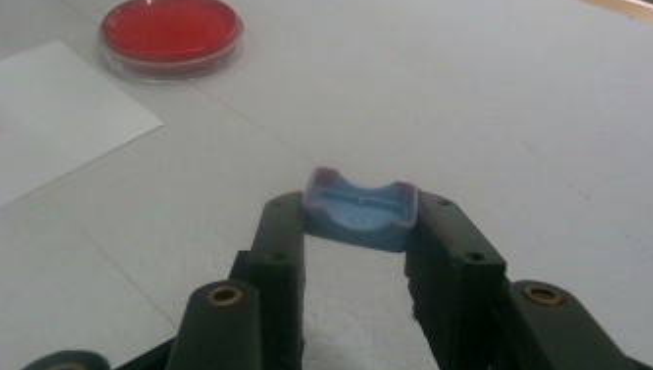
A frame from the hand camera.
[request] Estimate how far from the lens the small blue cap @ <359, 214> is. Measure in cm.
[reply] 8.3 cm.
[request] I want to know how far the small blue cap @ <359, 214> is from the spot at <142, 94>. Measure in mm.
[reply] 179 mm.
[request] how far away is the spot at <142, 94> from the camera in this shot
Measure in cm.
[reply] 22.0 cm.
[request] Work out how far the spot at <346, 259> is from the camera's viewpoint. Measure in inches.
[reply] 6.4 in.
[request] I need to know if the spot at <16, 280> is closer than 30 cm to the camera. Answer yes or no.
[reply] Yes.
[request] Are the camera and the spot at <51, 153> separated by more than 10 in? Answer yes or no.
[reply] No.
